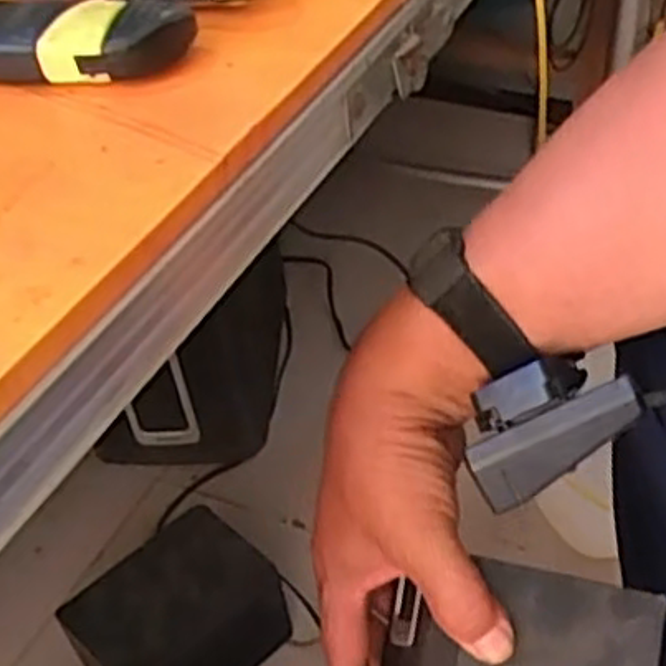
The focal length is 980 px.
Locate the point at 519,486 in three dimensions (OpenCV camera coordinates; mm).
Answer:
(71, 59, 368)

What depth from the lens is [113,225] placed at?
0.946ft

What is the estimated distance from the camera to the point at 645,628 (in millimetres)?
394

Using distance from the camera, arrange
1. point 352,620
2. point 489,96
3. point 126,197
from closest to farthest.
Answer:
point 126,197, point 352,620, point 489,96

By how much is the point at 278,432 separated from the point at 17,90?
0.61m

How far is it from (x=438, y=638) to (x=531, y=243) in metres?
0.16

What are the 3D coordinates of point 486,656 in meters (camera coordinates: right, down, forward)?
(0.061, 0.129, 0.378)

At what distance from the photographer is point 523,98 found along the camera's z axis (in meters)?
1.39

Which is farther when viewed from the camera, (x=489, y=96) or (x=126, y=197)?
(x=489, y=96)

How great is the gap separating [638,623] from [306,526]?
0.49 m

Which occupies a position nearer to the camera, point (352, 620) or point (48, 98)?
point (48, 98)

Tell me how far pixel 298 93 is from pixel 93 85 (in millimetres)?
70

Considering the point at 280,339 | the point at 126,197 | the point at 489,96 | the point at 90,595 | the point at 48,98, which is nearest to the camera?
the point at 126,197

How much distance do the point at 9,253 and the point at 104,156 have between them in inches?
2.11

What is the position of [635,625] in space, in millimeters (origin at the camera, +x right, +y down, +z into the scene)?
(126, 122, 395)

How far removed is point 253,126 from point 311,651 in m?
0.54

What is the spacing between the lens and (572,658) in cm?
38.6

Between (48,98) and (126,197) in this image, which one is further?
(48,98)

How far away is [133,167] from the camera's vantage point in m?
0.31

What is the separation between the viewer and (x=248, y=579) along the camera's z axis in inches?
28.38

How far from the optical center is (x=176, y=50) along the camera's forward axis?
35.1 centimetres

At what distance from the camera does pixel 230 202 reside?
0.32 meters

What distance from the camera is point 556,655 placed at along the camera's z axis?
385mm
